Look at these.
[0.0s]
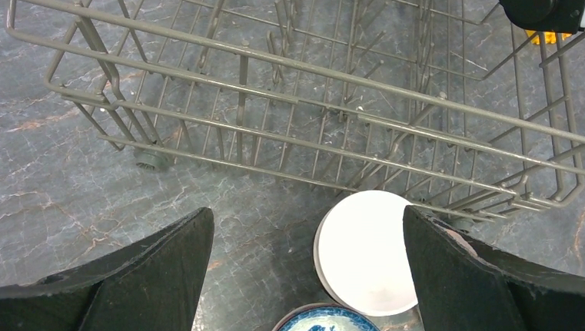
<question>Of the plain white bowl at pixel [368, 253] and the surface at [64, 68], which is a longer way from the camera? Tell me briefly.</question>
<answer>The more distant is the surface at [64, 68].</answer>
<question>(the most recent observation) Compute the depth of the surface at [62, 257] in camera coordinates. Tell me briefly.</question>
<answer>It's roughly 14.1 inches from the lens.</answer>
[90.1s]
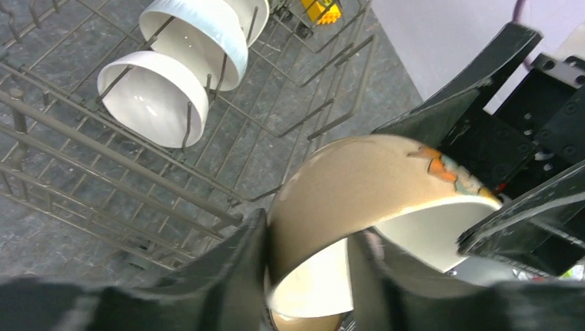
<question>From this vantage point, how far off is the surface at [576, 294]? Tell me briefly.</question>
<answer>Looks like 1.2 inches.</answer>
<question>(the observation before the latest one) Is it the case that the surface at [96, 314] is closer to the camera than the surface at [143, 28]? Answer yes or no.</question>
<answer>Yes</answer>
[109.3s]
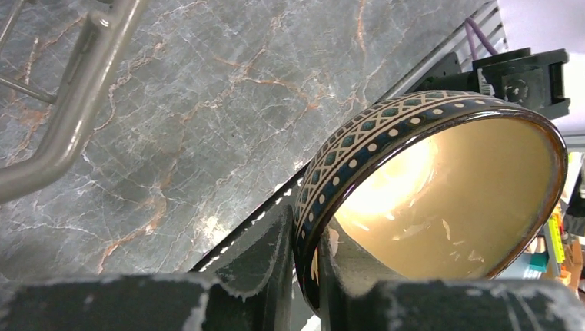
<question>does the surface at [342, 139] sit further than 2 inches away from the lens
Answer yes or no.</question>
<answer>Yes</answer>
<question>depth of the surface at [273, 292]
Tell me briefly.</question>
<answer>2.6 inches or so.</answer>
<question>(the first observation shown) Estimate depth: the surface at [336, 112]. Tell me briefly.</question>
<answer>Somewhere near 18.2 inches.</answer>
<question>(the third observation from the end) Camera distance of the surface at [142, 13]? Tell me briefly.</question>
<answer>18.8 inches or so.</answer>
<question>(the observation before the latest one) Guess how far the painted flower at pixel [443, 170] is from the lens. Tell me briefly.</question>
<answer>Estimated at 5.0 inches.</answer>
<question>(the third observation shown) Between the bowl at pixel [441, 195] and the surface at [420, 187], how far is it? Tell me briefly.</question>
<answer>Roughly 0.4 inches in a straight line.</answer>
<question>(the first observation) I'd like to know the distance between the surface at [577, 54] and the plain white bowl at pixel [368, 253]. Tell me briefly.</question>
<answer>Estimated: 23.4 inches.</answer>
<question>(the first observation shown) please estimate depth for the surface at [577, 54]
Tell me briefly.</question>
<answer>It's 22.4 inches away.</answer>
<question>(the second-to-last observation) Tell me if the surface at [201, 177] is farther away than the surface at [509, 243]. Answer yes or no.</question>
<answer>Yes</answer>
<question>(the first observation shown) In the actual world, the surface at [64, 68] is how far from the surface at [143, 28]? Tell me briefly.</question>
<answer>12.9 inches</answer>
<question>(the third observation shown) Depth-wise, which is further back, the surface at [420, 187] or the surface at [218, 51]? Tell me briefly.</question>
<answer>Looks like the surface at [218, 51].</answer>
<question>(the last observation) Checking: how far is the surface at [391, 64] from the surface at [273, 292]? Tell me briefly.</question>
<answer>My estimate is 14.8 inches.</answer>
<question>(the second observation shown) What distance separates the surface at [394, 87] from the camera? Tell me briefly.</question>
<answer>29.5 inches.</answer>
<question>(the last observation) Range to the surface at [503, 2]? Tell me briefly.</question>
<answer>Approximately 22.2 inches.</answer>
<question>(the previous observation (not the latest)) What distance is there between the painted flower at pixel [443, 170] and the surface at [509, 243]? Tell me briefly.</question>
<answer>Looks like 2.2 inches.</answer>
